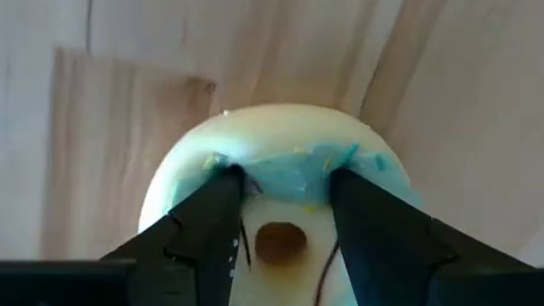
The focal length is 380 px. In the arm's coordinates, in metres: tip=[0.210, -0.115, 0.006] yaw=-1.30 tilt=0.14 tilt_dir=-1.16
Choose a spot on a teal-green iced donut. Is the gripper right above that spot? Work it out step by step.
Teal-green iced donut: pixel (280, 142)
Spot straight below the gripper: (294, 188)
Gap right in the picture ≈ -0.006 m
Gap up in the picture ≈ 0.018 m
Picture right, in the arm's axes = (cos(yaw), sin(yaw)) = (cos(-1.30), sin(-1.30)) = (0.267, -0.964)
Picture up, in the arm's axes = (-sin(yaw), cos(yaw)) = (0.964, 0.267)
Move = gap right × picture right + gap up × picture up = -0.006 × (0.267, -0.964) + 0.018 × (0.964, 0.267) = (0.016, 0.011) m
New position = tip + move = (0.210, -0.115) + (0.016, 0.011) = (0.226, -0.104) m
Length of the move = √(0.016² + 0.011²) = 0.019 m
Lined up (within 0.02 m)? 0.019 < 0.02, so yes
